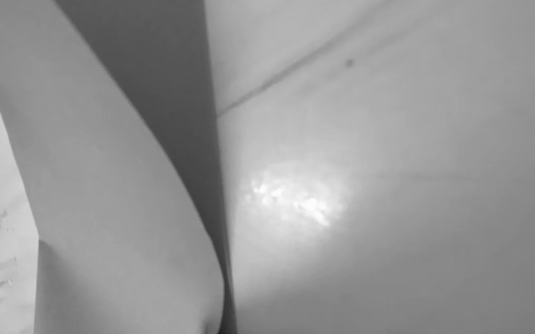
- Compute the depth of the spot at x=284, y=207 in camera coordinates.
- The spot at x=284, y=207 sits about 0.066 metres away.
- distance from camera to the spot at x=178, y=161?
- The depth is 0.072 metres.
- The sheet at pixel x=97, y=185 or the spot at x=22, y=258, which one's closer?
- The sheet at pixel x=97, y=185, it seems.
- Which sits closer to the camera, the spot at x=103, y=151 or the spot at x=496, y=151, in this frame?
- That would be the spot at x=496, y=151.
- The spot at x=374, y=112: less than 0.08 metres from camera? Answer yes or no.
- yes
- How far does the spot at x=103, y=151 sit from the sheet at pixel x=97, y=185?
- It comes to 0.013 metres.
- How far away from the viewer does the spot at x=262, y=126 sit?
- It's about 0.061 metres away.
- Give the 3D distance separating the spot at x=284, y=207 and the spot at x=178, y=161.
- Around 0.024 metres.
